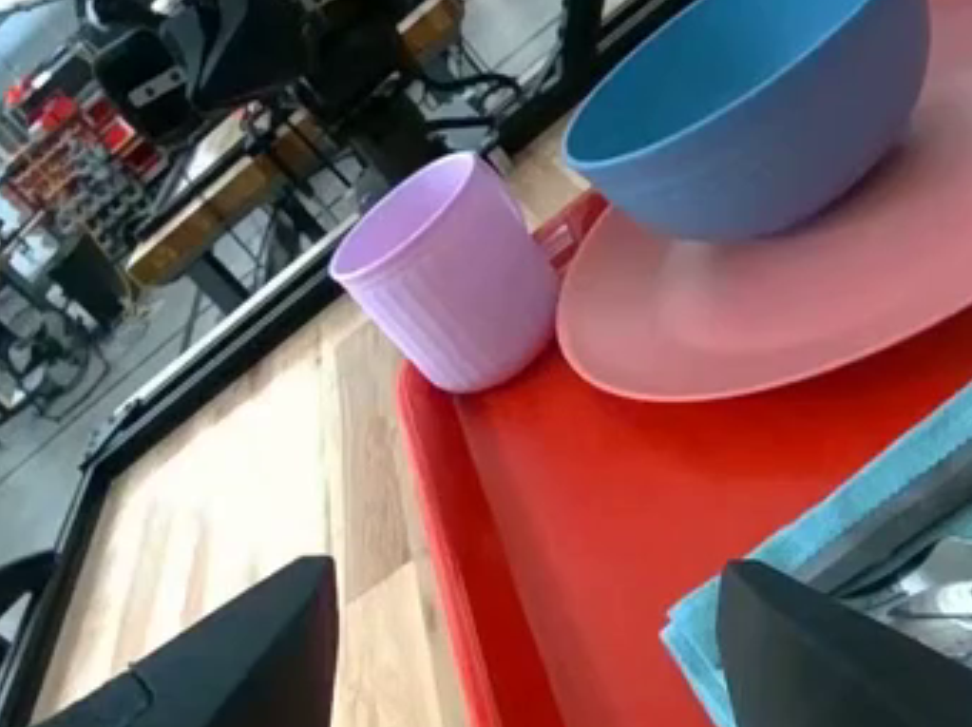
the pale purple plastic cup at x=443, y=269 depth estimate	41.9 cm.
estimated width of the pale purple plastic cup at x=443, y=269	11.5 cm.
